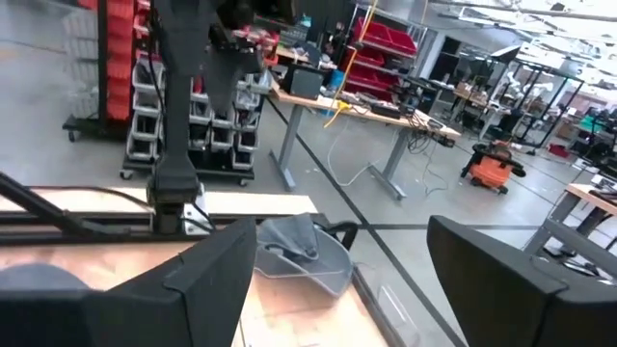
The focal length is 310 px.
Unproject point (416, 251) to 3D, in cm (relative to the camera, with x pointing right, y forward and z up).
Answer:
(82.6, 238.9, -58.5)

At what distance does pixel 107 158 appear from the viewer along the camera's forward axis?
223.0 centimetres

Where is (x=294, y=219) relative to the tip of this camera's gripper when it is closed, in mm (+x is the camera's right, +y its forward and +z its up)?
(-46, 622, -85)

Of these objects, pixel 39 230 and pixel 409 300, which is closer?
pixel 39 230

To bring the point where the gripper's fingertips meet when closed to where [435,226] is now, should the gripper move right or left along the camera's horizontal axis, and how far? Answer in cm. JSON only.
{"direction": "right", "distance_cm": 3.0}

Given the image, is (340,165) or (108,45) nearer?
(108,45)

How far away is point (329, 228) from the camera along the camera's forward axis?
756 mm

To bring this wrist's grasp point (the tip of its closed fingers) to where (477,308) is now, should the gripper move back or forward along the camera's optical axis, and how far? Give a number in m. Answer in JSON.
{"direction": "back", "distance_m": 0.030}

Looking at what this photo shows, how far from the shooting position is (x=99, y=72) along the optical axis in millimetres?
2205

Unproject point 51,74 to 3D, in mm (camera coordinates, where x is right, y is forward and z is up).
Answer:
(-2732, 3248, 1064)

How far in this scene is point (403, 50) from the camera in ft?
16.759

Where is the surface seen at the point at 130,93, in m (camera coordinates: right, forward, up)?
(-1.336, 2.298, 0.614)

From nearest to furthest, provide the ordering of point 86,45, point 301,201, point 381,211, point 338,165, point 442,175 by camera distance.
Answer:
point 301,201, point 86,45, point 381,211, point 338,165, point 442,175

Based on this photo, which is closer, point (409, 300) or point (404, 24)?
point (409, 300)

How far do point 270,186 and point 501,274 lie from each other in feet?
8.182

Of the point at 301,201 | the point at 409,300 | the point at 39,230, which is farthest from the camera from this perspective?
the point at 409,300

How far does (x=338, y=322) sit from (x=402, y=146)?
2.662 m

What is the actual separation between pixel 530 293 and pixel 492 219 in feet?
12.360

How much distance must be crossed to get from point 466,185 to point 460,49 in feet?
9.114

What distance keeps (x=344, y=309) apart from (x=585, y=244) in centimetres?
233.1

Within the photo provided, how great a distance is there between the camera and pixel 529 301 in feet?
0.203

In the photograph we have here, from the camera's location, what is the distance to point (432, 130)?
2.753m

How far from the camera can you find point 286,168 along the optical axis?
2.840 m

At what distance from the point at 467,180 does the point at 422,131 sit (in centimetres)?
183.7

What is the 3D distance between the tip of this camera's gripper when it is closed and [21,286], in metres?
0.519

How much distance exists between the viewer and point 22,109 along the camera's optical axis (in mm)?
2484

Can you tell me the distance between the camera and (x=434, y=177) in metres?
3.872
